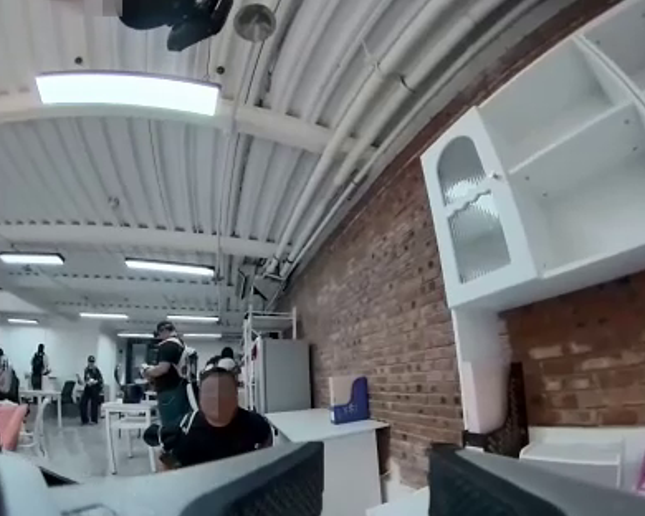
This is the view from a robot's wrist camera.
Which is farther out, pixel [425, 414] or pixel [300, 204]? pixel [300, 204]
So which is further, pixel [318, 273] or pixel [554, 285]? pixel [318, 273]
I need the actual distance from pixel [318, 273] to pixel [305, 171], not the on-screen one. (in m) No need to be exact. Leave out the unit. 1.1
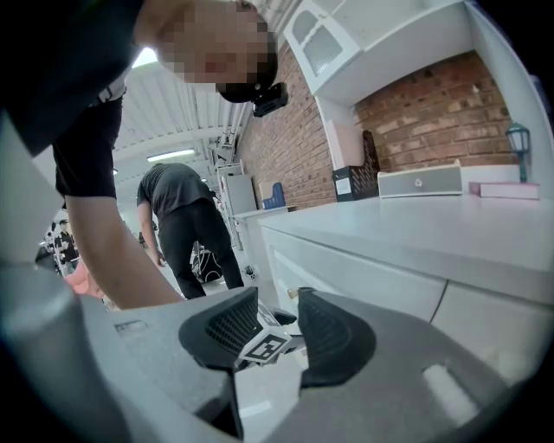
Which is farther out, pixel [382, 284] or pixel [183, 131]? pixel [183, 131]
So which is further, pixel [338, 217] or pixel [357, 264]? pixel [338, 217]
I need the actual distance from pixel [245, 112] to pixel [363, 240], not the on-screen one. (in m) No need to be exact. Leave out the unit. 2.8
